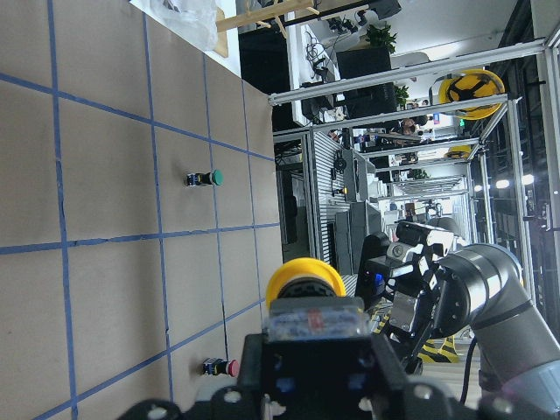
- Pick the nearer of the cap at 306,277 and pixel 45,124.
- the cap at 306,277
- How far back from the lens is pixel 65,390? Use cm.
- 60.7 centimeters
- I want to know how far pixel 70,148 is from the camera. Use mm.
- 654 millimeters
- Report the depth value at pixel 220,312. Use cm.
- 105.6 centimeters
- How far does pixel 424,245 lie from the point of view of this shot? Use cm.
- 31.5 centimeters
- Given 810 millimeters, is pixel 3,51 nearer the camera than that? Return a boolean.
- true
